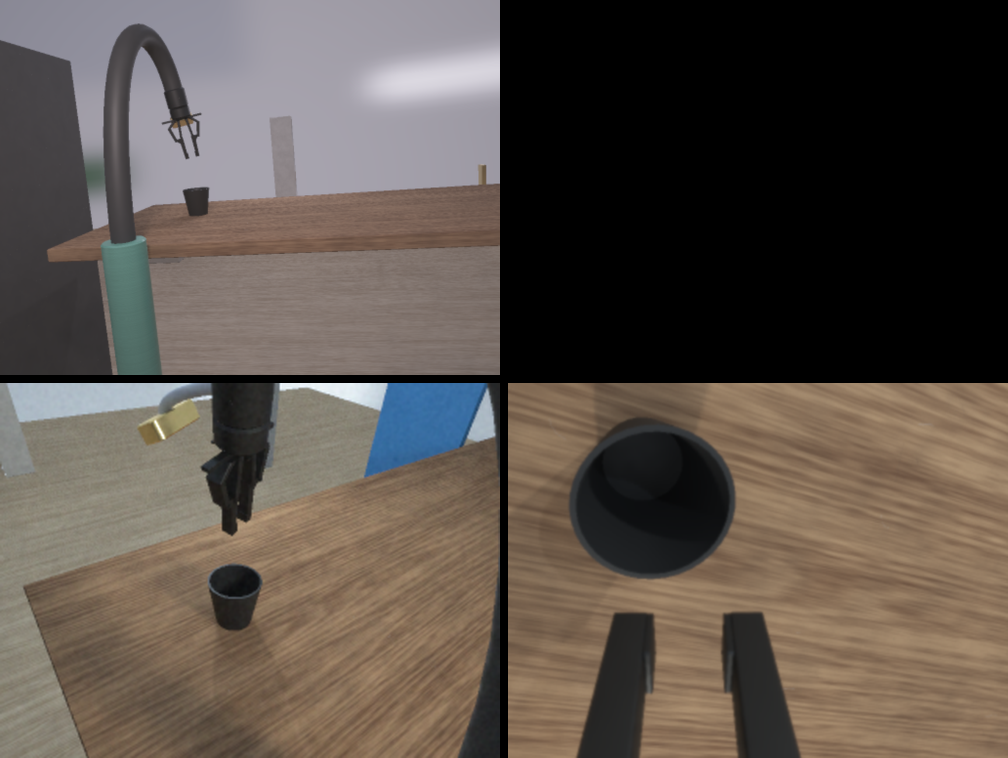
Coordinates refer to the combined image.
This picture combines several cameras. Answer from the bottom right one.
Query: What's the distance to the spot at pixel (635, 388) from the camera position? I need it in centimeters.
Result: 23.9 centimeters.
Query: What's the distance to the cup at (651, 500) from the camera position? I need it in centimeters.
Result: 27.2 centimeters.
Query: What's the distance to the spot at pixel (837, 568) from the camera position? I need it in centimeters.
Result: 35.3 centimeters.
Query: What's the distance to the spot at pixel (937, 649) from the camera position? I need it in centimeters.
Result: 43.4 centimeters.
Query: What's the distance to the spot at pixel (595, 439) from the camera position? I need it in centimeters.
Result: 24.7 centimeters.
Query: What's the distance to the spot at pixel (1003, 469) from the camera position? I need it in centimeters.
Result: 35.2 centimeters.
